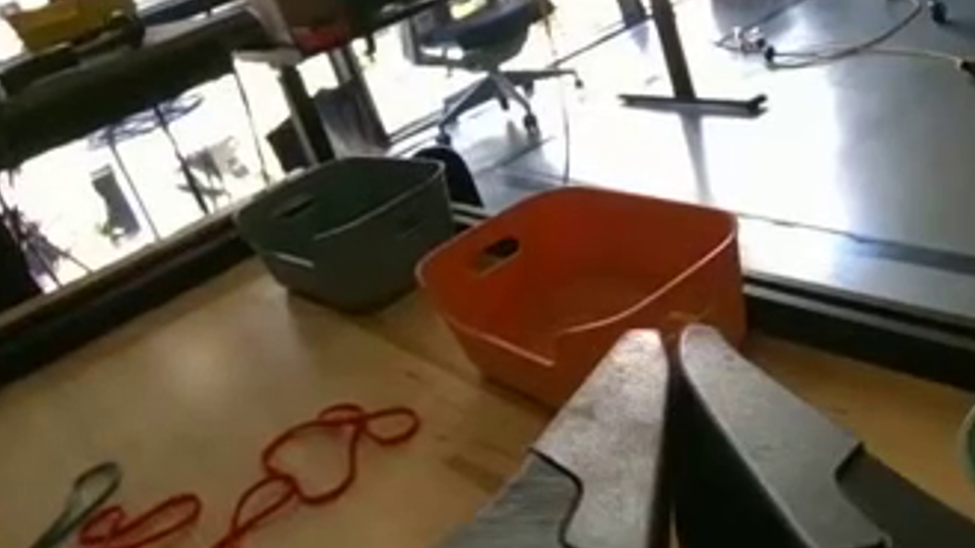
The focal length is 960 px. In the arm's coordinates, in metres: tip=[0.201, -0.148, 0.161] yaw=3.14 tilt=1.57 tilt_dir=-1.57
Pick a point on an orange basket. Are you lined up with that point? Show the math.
Orange basket: at (591, 265)
Spot straight below the gripper: below the image
Gap right in the image ≈ -0.052 m
Gap up in the image ≈ 0.377 m
Image right, in the arm's axes = (cos(yaw), sin(yaw)) = (cos(3.14), sin(3.14)) = (-1.000, 0.002)
Image up, in the arm's axes = (-sin(yaw), cos(yaw)) = (-0.002, -1.000)
Move = gap right × image right + gap up × image up = -0.052 × (-1.000, 0.002) + 0.377 × (-0.002, -1.000) = (0.051, -0.377) m
New position = tip + move = (0.201, -0.148) + (0.051, -0.377) = (0.252, -0.525) m
Length of the move = √(0.051² + (-0.377)²) = 0.380 m
Lined up (within 0.02 m)? 0.380 ≥ 0.02, so no
